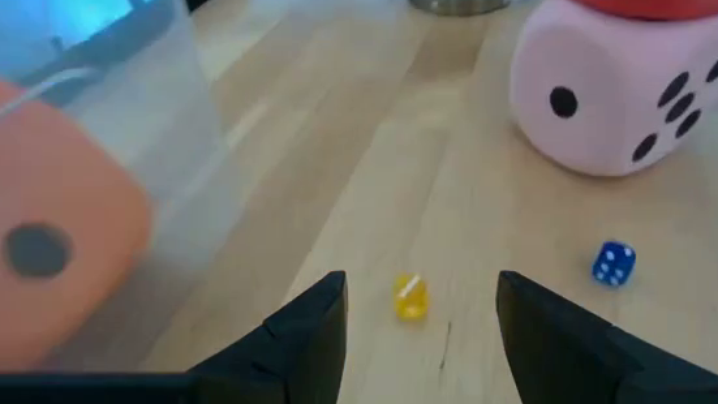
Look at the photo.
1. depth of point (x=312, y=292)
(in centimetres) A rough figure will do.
9 cm from the camera.
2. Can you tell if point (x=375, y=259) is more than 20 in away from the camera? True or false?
false
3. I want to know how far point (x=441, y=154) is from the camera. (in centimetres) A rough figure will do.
25 cm or so.
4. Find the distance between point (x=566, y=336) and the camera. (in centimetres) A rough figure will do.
Maybe 7 cm.
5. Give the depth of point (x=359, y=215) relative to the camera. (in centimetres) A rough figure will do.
22 cm or so.
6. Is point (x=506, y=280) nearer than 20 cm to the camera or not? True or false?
true
